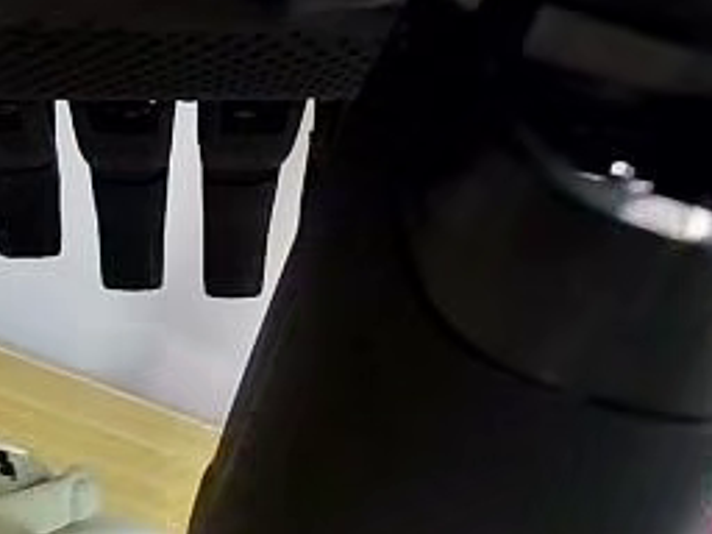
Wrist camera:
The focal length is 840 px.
> Under 4 centimetres from the camera, the point at column 84, row 87? True or false?
False.
> Under 15 centimetres from the camera, the point at column 276, row 474? True or false?
True.
> Under 3.3 centimetres from the camera, the point at column 312, row 248? True or false?
False.
> Under 4 centimetres from the camera, the point at column 129, row 79? True or false?
False.
> Under 3 centimetres from the camera, the point at column 560, row 232? True or false?
False.
